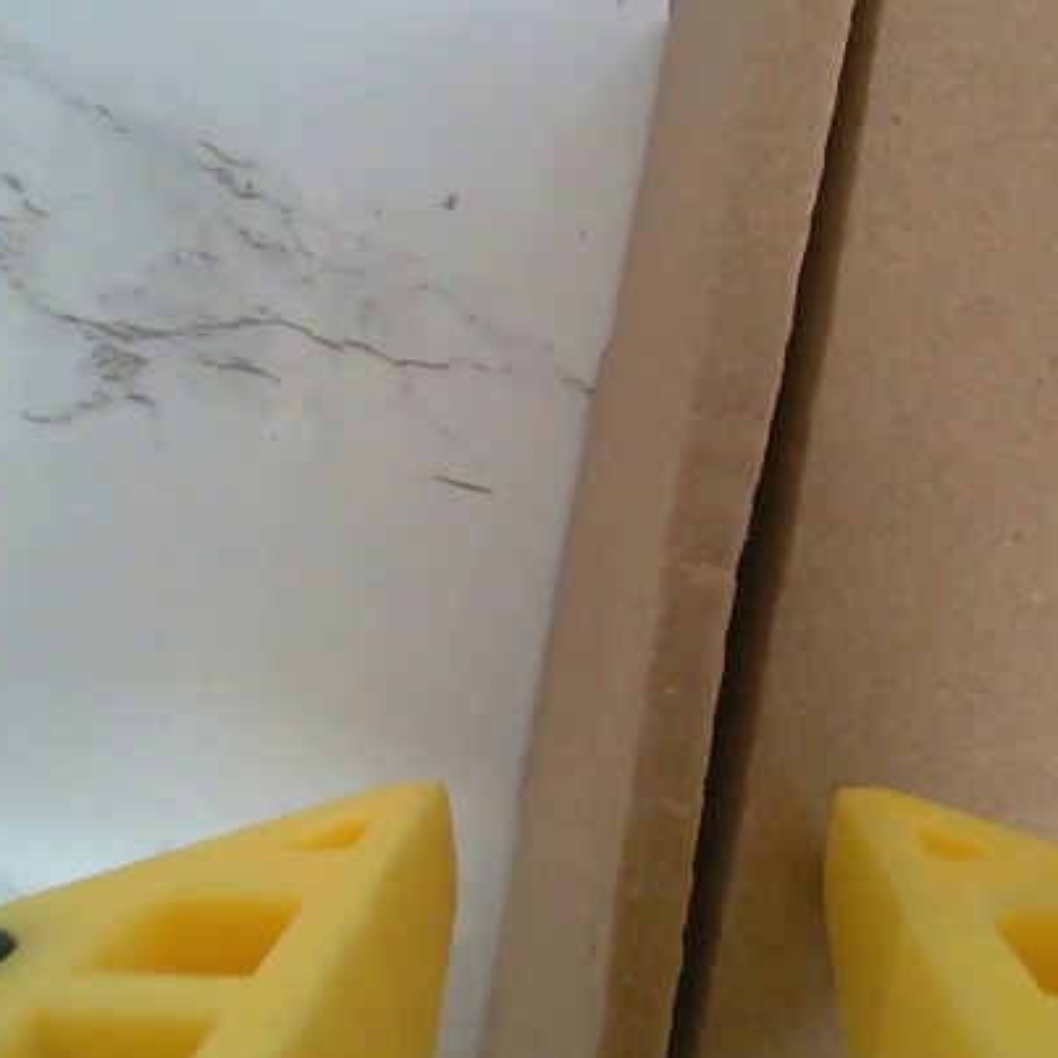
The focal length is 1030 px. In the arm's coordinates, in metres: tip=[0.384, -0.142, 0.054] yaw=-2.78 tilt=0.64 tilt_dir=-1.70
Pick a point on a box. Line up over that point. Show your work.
Box: pixel (1054, 261)
Where the gripper would land: (644, 840)
Error right in the picture ≈ 0.043 m
Error up in the picture ≈ 0.057 m
Picture right, in the arm's axes = (cos(yaw), sin(yaw)) = (cos(-2.78), sin(-2.78)) = (-0.935, -0.354)
Picture up, in the arm's axes = (-sin(yaw), cos(yaw)) = (0.354, -0.935)
Move = error right × picture right + error up × picture up = 0.043 × (-0.935, -0.354) + 0.057 × (0.354, -0.935) = (-0.020, -0.069) m
Goal = tip + move = (0.384, -0.142) + (-0.020, -0.069) = (0.364, -0.211) m
Length of the move = √((-0.020)² + (-0.069)²) = 0.072 m
Lined up to begin with (within 0.02 m)? 0.072 ≥ 0.02, so no
